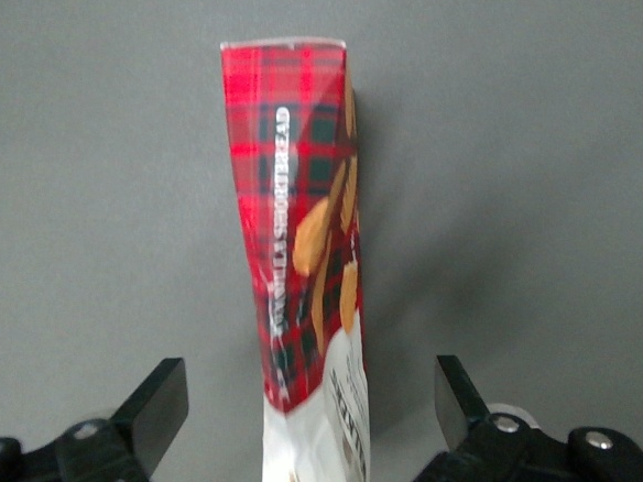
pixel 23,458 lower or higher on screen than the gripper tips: Lower.
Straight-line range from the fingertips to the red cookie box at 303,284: 0.033 metres.
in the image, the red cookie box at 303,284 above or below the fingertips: Above.
